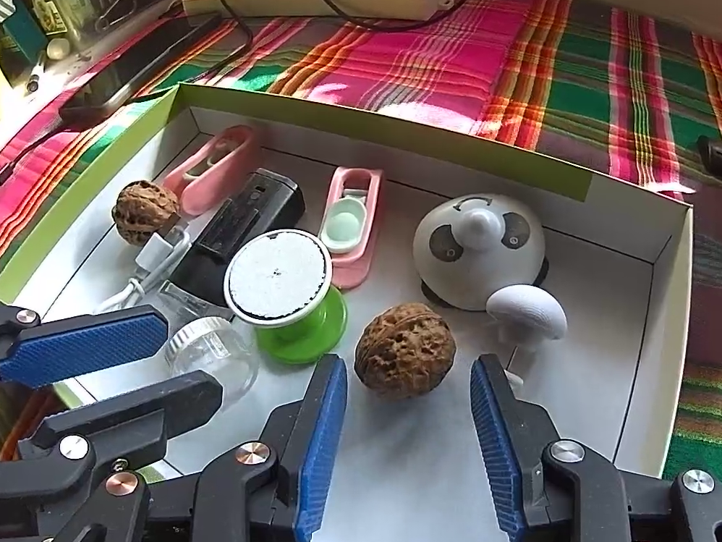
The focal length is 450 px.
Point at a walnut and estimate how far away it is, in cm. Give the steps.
Location: (405, 353)
Opposite edges: (376, 391), (434, 313)
Span in the image = √((434 − 376)² + (391 − 313)²) = 97 px
Actual span ≈ 2.8 cm
Depth = focal length × actual span / span in the image = 450 × 2.8 / 97 = 13.0 cm
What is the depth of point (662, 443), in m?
0.089
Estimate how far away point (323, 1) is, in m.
0.307
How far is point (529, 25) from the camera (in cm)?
29.2
